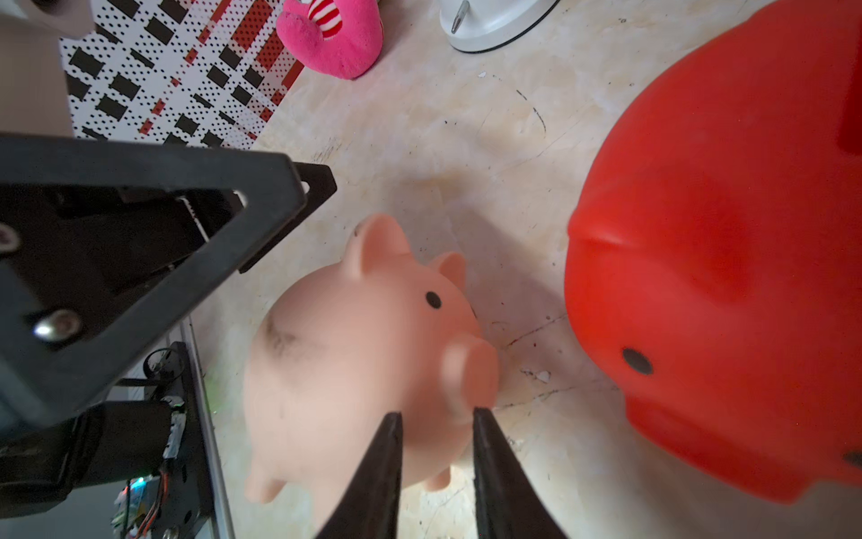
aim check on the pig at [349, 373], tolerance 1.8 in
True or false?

True

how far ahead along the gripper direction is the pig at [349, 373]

0.4 in

